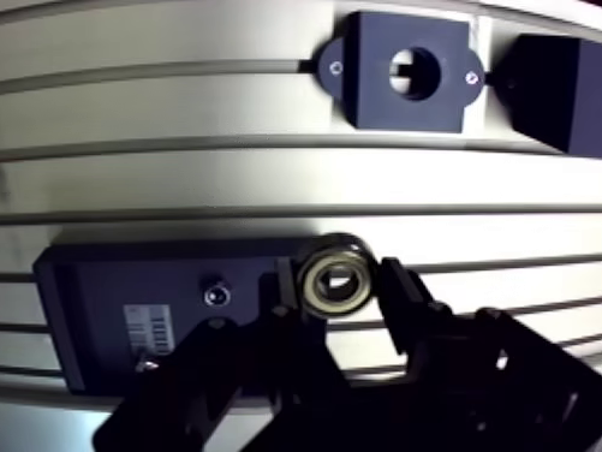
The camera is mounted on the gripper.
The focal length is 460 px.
### How far off is the tray at (93, 301) from whoever took this picture, in cm? Roughly is fine.
33

### Tell me the distance from the viewpoint to the block at (573, 89). Use cm. Roughly is fine.
24

### Along the viewing direction, how far away is the empty housing at (369, 61), in cm? Roughly is fine.
27

### Can you tell how far the surface at (501, 184) is from the camera, in cm? Roughly is fine.
34

